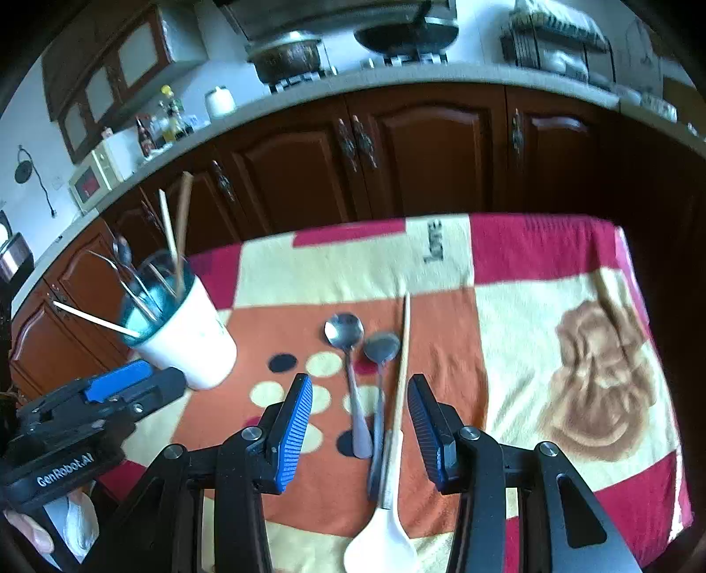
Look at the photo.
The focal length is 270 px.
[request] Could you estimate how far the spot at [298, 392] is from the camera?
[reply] Approx. 104 millimetres.
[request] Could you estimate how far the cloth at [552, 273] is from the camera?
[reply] Approx. 278 millimetres.
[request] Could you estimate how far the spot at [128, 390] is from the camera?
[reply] Approx. 98 millimetres.
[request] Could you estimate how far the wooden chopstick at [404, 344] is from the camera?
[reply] Approx. 276 millimetres.
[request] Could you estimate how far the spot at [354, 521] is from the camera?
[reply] Approx. 171 millimetres.
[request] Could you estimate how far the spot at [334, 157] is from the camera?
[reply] Approx. 632 millimetres.
